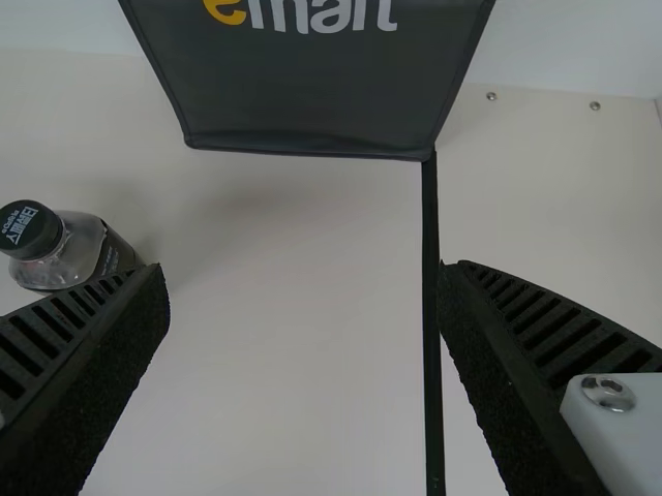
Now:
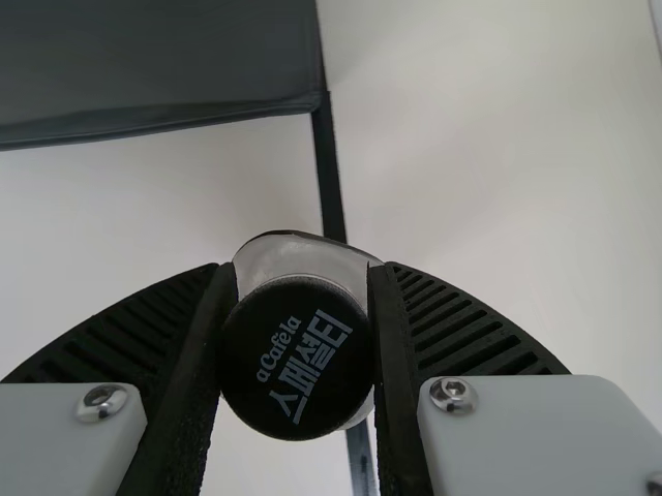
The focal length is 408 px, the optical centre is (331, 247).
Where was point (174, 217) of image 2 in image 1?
[317, 212]
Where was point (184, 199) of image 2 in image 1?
[326, 202]
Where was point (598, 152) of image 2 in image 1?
[627, 223]
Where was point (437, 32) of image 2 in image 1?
[513, 127]
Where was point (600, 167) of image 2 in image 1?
[629, 233]
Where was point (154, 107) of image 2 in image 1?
[325, 137]
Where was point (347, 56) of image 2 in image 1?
[450, 131]
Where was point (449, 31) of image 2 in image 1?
[522, 128]
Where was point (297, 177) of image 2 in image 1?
[408, 201]
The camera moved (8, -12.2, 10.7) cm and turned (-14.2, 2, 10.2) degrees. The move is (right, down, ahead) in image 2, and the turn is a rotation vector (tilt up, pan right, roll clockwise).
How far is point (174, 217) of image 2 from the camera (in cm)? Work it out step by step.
In image 1: (317, 212)
Lens distortion: small
Without the rotation = (317, 212) rotated by (14.2, -2, -10.2) degrees = (286, 111)
Disparity in x = 286 - 174 = 112 px
Pixels from centre = 286 - 331 = -45 px
Depth = (focal length × move right - pixels from centre × move ahead) / disparity = (408 × 8 - (-45) × 10.7) / 112 = (3264 - (-481.5)) / 112 = 3745.5 / 112 = 33.4 cm
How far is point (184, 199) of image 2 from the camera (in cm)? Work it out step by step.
In image 1: (326, 202)
Lens distortion: small
Without the rotation = (326, 202) rotated by (14.2, -2, -10.2) degrees = (293, 98)
Disparity in x = 293 - 184 = 109 px
Pixels from centre = 293 - 331 = -38 px
Depth = (focal length × move right - pixels from centre × move ahead) / disparity = (408 × 8 - (-38) × 10.7) / 109 = (3264 - (-406.6)) / 109 = 3670.6 / 109 = 33.7 cm
